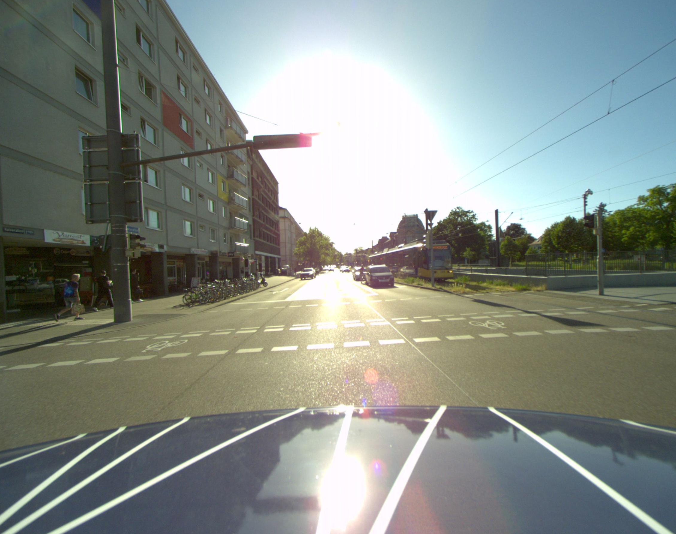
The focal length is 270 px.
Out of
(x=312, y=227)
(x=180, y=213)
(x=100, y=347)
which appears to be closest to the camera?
(x=100, y=347)

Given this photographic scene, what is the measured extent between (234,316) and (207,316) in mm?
1528

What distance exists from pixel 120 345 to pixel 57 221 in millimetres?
8718

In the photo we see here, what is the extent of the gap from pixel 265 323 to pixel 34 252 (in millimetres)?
13512

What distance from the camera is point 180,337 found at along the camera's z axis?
777 cm

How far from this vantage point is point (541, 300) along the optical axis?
10191 millimetres

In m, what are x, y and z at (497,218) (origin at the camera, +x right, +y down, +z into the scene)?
(17.36, -5.19, 28.86)

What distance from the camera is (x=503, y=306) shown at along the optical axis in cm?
949

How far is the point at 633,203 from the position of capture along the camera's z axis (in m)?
61.5

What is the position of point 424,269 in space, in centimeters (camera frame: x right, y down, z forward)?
(656, 21, 2028)

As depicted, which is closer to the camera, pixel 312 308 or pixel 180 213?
pixel 312 308

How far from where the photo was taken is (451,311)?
351 inches

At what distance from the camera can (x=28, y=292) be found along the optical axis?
1669cm

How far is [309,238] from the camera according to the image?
239ft

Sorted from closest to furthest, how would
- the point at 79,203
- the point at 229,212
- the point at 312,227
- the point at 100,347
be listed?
the point at 100,347
the point at 79,203
the point at 229,212
the point at 312,227

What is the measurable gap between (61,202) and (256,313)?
31.6 ft

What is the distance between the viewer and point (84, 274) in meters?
16.8

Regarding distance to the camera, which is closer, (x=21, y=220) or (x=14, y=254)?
(x=21, y=220)

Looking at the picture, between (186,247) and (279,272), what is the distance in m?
35.6

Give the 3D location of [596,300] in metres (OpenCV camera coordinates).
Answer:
(9.63, 1.24, 9.67)

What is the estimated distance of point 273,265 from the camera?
54971mm

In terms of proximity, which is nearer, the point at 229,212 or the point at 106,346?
the point at 106,346

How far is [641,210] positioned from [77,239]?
93466mm
